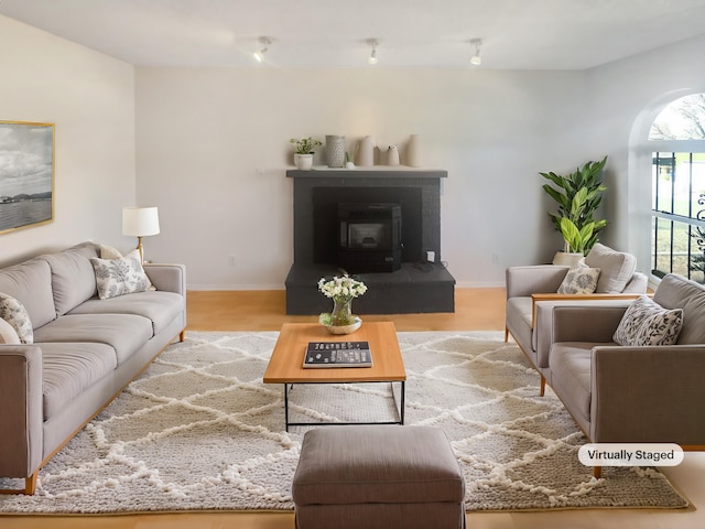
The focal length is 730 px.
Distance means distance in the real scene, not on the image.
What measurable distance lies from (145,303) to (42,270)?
0.77 m

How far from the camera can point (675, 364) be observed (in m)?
3.40

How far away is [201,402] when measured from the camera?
4516 millimetres

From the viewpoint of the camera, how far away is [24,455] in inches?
128

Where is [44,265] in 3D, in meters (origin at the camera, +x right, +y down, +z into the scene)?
(-2.09, 0.00, 4.93)

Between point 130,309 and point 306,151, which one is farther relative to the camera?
point 306,151

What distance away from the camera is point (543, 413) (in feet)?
14.1

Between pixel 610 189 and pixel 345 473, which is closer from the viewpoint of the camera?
pixel 345 473

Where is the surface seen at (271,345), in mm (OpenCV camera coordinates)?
(-649, 649, 5824)

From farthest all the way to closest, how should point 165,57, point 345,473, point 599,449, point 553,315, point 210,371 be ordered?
point 165,57, point 210,371, point 553,315, point 599,449, point 345,473

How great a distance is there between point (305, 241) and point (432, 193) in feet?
4.82

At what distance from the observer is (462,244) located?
812 centimetres

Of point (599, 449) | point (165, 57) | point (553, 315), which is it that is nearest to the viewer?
point (599, 449)

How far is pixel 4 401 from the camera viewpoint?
3238 millimetres

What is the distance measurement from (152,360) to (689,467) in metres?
3.58

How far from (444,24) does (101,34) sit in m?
2.66

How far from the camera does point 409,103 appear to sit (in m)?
7.87

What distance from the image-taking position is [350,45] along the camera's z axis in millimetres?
6184

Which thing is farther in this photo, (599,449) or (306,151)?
(306,151)

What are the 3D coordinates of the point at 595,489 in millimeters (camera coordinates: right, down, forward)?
(1120, 1039, 3352)

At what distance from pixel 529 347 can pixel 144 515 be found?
9.26 feet

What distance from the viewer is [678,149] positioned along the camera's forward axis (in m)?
6.82

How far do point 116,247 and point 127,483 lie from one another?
161 inches
